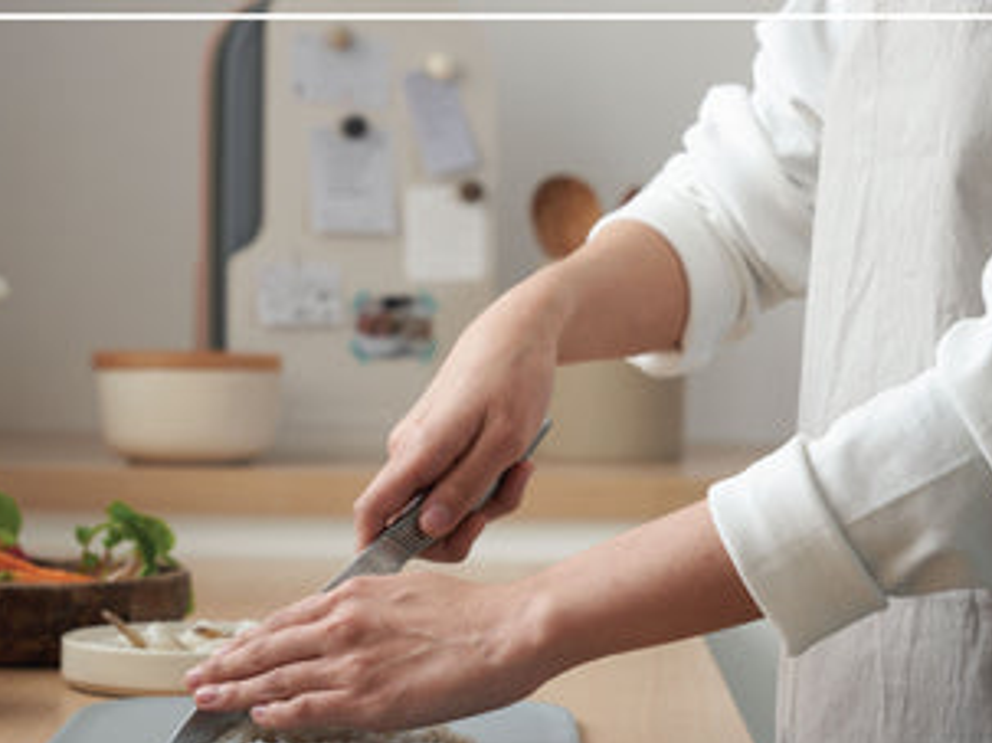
Compute the norm of the vector from the wooden bowl seen at (x=73, y=607) to the carrot seen at (x=18, y=567).
~0.09 metres
